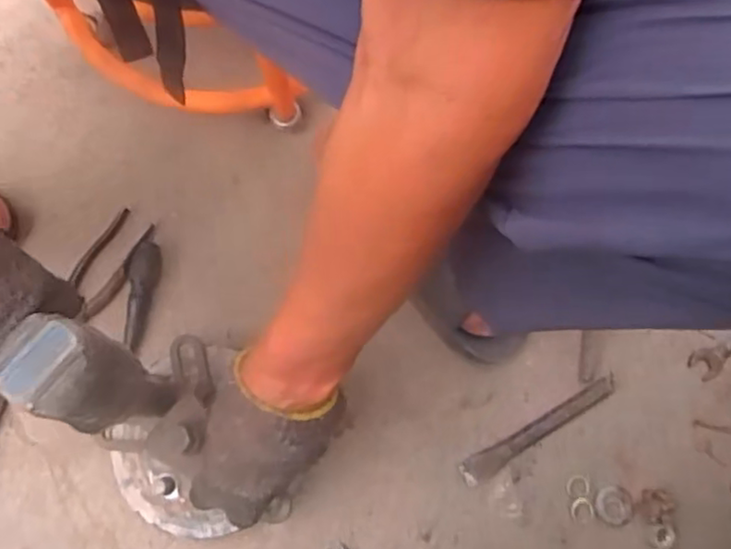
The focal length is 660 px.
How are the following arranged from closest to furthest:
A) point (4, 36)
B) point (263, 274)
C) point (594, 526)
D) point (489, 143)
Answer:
point (489, 143)
point (594, 526)
point (263, 274)
point (4, 36)

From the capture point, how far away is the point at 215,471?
47.1 centimetres

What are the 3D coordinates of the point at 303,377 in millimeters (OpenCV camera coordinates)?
(-39, 64, 406)

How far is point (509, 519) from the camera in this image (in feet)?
1.955

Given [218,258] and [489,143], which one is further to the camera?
[218,258]

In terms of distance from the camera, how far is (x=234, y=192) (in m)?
0.684

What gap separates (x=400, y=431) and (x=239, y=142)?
0.338m

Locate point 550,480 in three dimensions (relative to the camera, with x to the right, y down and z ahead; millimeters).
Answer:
(173, 192, 601)

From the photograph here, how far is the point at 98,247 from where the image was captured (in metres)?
0.667

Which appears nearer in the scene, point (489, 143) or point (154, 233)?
point (489, 143)

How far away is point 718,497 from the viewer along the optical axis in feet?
1.956

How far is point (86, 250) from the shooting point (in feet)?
2.196

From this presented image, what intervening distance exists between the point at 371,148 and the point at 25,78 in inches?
23.20

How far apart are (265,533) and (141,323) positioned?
0.757 feet

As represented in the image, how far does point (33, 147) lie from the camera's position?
696 millimetres

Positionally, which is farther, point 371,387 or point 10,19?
point 10,19

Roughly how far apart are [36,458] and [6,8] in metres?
0.489

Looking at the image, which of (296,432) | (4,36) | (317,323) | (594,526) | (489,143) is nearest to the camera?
(489,143)

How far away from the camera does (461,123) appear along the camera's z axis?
249 mm

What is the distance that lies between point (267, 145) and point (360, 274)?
1.337ft

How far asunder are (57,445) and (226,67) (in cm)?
41.1

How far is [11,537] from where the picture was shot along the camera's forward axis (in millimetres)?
602

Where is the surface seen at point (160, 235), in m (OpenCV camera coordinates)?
(-0.207, -0.039, 0.669)
